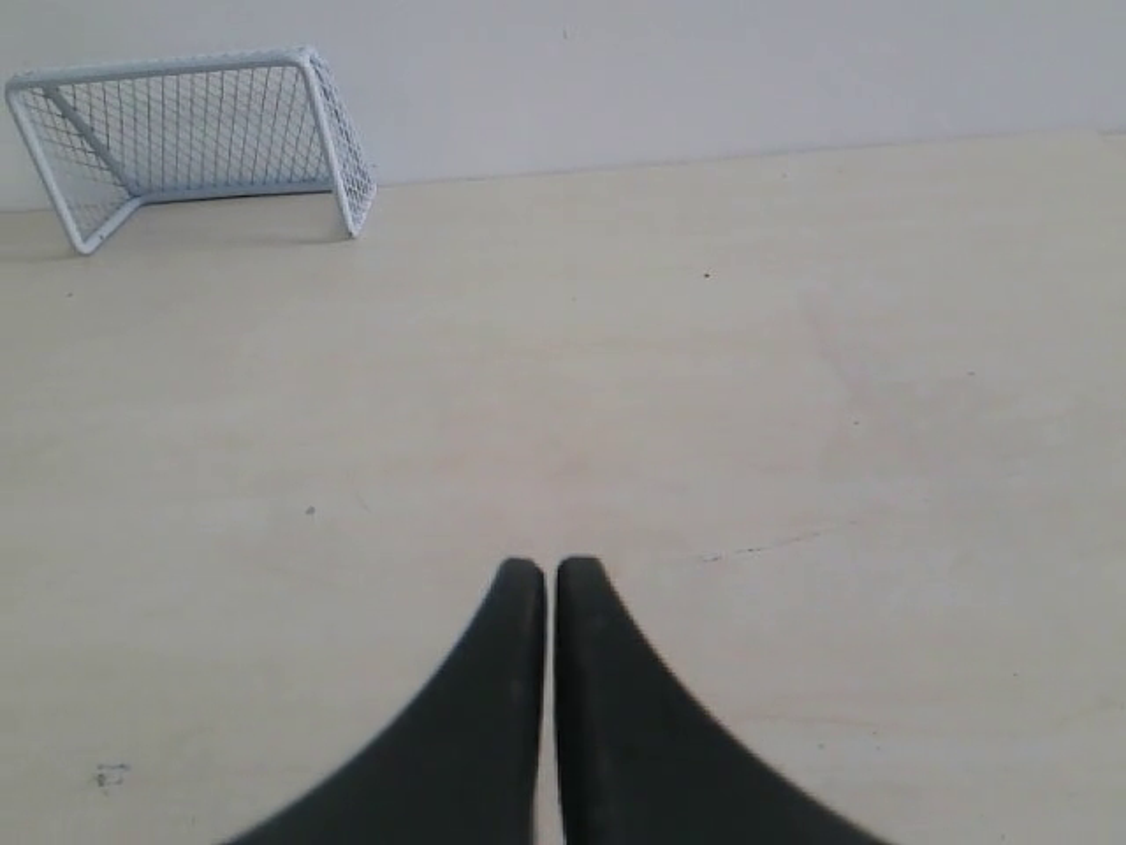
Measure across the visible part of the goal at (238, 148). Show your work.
Real size ≈ 20.8 cm
Edge pixels: (36, 165), (357, 139)
Apparent size = sqrt((357 - 36)^2 + (165 - 139)^2) = 322 px
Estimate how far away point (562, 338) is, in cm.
48.0
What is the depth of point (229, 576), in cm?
36.1
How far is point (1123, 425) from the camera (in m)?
0.383
